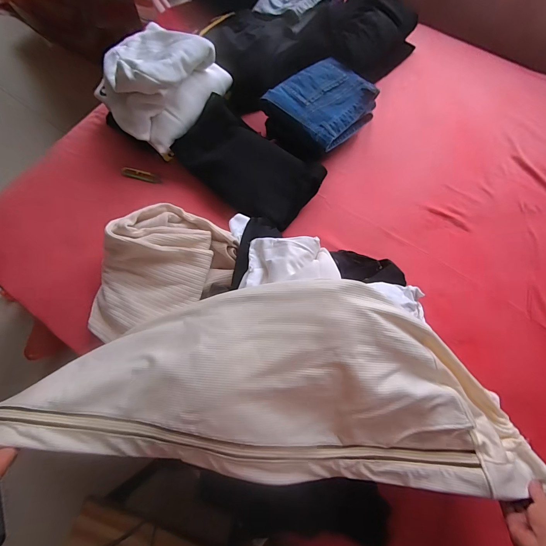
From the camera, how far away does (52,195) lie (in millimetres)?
773

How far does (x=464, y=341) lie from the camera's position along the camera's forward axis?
686mm

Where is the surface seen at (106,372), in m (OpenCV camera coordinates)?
(-0.285, 0.170, 0.522)

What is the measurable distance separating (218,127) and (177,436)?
695mm

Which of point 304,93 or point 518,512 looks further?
point 304,93

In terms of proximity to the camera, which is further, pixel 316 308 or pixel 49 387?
pixel 49 387

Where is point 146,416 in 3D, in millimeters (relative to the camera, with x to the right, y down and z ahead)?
(-200, 227, 484)

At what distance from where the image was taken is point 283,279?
1.767ft

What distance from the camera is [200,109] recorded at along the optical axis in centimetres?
77.9

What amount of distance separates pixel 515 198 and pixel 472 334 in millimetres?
374

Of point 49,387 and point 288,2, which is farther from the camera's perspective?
point 288,2

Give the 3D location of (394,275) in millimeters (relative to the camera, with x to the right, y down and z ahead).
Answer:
(225, 5, 568)

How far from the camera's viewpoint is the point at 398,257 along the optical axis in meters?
0.74

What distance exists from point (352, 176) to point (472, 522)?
77.4 cm

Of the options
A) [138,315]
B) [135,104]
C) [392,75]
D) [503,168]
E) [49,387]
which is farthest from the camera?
[392,75]

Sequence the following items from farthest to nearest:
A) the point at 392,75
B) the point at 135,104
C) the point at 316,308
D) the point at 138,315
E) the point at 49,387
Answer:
the point at 392,75 > the point at 135,104 > the point at 138,315 > the point at 49,387 > the point at 316,308

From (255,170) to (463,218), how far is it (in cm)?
52.8

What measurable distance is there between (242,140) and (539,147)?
30.42 inches

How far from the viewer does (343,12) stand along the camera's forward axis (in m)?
0.79

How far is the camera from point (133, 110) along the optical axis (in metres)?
0.72

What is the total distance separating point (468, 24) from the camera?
1.08 meters

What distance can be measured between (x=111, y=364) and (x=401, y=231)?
691 millimetres

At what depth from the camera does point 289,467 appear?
1.590 feet
